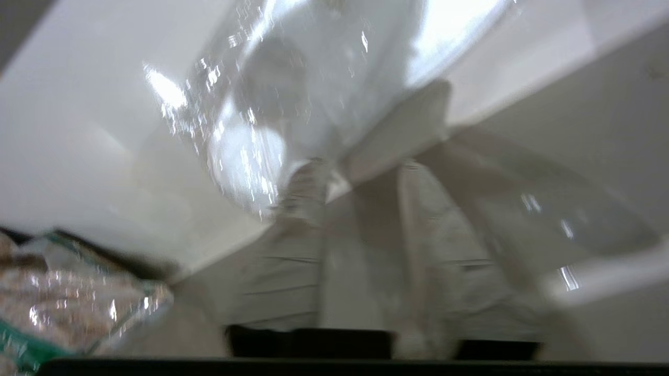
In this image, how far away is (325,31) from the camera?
216 millimetres

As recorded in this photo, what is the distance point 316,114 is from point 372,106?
41 millimetres

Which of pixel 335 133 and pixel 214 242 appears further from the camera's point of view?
pixel 214 242

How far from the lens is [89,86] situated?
0.782ft

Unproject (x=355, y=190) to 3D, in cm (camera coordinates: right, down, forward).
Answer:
(1.6, 0.1, 28.0)

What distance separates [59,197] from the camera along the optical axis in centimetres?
30.8

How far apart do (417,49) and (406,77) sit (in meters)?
0.019

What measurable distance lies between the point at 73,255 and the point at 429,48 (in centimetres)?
38.0

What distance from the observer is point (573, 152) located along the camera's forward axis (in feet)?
0.630

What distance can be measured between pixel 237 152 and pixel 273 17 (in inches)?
3.96

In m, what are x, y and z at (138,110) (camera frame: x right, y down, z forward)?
(-0.148, -0.059, 0.251)

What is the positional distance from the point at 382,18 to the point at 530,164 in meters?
0.129

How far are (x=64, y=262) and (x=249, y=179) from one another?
219 millimetres

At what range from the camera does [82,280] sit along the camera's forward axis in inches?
12.81

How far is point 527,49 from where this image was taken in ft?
0.723

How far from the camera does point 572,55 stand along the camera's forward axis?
0.222 m

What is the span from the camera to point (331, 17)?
8.30 inches

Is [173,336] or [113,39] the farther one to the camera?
[173,336]

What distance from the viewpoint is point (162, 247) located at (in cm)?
35.5

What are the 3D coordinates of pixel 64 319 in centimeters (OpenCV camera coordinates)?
(-27.6, 13.4, 33.8)
